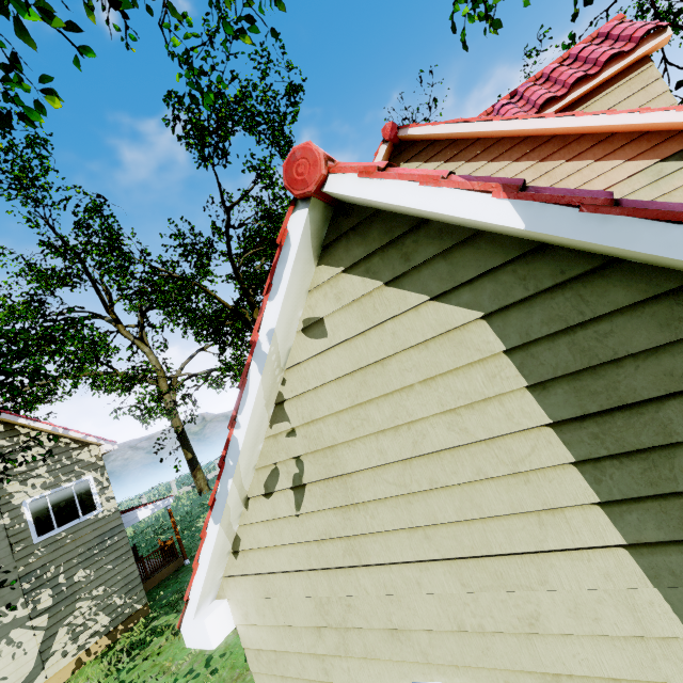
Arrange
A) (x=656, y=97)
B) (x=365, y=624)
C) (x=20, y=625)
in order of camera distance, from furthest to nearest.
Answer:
1. (x=20, y=625)
2. (x=656, y=97)
3. (x=365, y=624)

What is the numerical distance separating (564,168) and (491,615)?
670 cm

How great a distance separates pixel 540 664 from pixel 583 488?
4.07 feet

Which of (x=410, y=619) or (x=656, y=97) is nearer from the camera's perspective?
(x=410, y=619)

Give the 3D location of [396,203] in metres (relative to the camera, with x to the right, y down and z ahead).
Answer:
(0.34, -0.85, 2.09)

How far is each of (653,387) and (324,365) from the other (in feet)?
6.75

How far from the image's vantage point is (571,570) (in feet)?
6.84

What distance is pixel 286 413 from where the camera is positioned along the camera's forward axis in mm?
3078

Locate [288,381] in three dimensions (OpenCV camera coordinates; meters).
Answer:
(-0.47, 0.36, 3.03)

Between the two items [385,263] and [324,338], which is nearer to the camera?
[385,263]

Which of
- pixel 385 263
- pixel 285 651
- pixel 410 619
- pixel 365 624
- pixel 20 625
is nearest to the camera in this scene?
pixel 385 263

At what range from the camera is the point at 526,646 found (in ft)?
7.36

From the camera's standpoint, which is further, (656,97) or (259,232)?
(259,232)

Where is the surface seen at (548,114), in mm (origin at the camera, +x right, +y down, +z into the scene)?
(3475, -3816, 5746)

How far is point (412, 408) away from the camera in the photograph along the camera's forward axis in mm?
2484

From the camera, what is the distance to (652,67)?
561 centimetres

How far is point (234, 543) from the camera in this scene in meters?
3.60

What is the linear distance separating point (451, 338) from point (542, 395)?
2.07 ft

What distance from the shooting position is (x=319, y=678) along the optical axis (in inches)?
124

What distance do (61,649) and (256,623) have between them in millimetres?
12320

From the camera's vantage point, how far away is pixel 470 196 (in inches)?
74.3

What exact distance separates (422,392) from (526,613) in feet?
5.09

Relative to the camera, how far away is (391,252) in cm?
246
